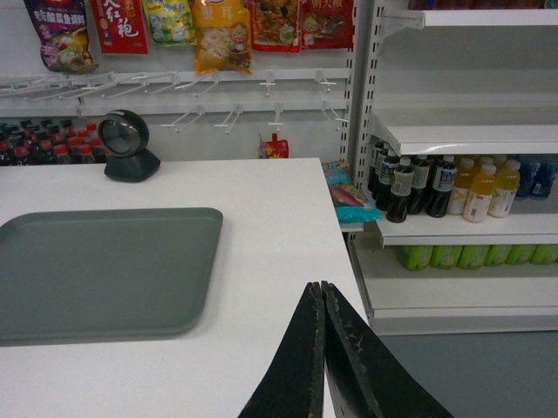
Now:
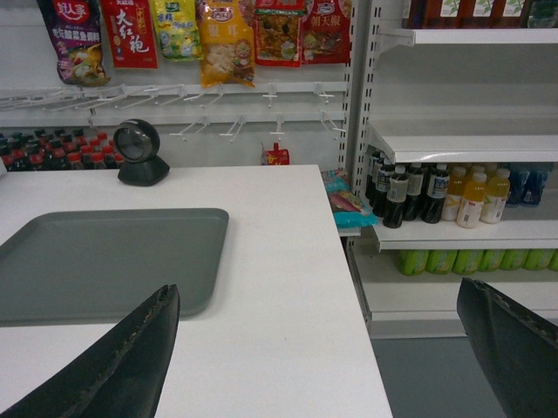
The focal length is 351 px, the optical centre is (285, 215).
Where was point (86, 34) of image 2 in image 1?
[70, 17]
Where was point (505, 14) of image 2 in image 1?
out of view
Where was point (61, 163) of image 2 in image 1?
[48, 155]
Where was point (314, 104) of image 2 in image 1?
[314, 92]
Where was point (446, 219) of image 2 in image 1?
[452, 212]
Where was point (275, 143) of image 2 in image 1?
[274, 133]
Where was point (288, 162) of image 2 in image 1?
[287, 154]
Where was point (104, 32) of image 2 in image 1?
[89, 15]
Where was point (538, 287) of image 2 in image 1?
[545, 283]
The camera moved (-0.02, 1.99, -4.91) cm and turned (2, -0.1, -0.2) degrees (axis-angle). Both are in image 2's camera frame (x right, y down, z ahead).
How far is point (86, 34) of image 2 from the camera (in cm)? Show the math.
Same point in image 1: (70, 17)
Lens distortion: small
With the camera's turn undone = (70, 17) rotated by (-2, 0.1, 0.2) degrees = (76, 32)
Disparity in x = 76 - 86 = -10 px
Pixels from centre = 76 - 285 = -209 px
Depth = (focal length · move right - pixels from centre · move ahead) / disparity = (351 · (-0.02) - (-209) · (-4.91)) / (-10) = (-7.02 - 1026.19) / (-10) = -1033.21 / (-10) = 103.3 cm
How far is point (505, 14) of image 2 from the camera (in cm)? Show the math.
Same point in image 1: out of view, so can't triangulate
Estimated depth ≈ 92.4 cm
